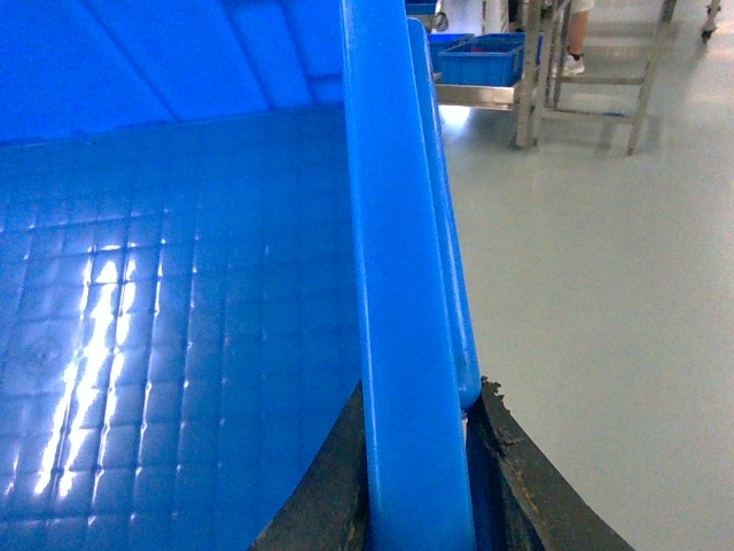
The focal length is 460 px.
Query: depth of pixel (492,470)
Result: 7.5 cm
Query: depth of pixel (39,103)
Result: 26.8 cm
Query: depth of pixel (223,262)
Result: 26.3 cm
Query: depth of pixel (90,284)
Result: 27.1 cm
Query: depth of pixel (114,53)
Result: 24.4 cm
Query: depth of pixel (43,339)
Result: 26.3 cm
